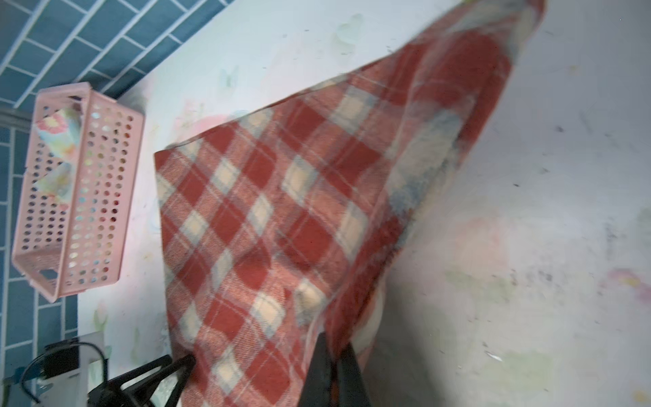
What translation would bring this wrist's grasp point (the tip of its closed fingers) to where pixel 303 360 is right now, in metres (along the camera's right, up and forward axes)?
(-0.028, -0.098, 0.152)

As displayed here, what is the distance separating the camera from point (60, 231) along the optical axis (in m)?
0.521

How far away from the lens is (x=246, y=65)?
33.5 centimetres

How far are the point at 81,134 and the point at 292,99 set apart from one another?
35.8 cm

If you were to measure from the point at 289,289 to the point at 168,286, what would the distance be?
23.6cm

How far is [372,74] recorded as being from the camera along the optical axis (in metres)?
0.246

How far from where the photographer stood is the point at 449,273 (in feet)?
0.684

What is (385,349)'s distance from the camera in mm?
227

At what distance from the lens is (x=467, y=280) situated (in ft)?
0.663

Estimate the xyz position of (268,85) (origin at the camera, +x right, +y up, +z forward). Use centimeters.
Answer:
(-8.5, 16.3, 31.4)

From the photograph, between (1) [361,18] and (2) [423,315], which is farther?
(1) [361,18]

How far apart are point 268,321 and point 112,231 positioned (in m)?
0.371

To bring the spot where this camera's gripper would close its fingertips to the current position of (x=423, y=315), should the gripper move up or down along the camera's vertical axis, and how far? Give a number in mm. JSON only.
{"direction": "down", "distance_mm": 40}

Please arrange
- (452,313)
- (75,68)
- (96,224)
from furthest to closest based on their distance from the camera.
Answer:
(75,68) > (96,224) > (452,313)

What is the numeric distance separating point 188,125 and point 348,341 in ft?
1.396

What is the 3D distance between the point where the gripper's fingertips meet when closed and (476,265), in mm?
166

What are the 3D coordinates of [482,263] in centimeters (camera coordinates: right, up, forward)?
(13.1, -4.1, 19.8)

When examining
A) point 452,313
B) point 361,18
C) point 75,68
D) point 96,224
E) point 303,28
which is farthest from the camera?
point 75,68

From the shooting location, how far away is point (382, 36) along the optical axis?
249 millimetres

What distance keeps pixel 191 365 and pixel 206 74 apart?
0.412m

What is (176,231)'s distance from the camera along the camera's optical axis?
0.362 m

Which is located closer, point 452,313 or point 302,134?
point 452,313

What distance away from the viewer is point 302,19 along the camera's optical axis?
0.975 feet

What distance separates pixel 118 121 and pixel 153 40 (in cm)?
15.8

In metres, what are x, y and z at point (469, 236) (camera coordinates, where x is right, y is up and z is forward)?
(0.123, -0.020, 0.204)

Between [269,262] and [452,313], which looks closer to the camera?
[452,313]

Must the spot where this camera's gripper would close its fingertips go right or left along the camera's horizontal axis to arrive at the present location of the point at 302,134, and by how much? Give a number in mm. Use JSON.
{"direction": "left", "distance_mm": 32}
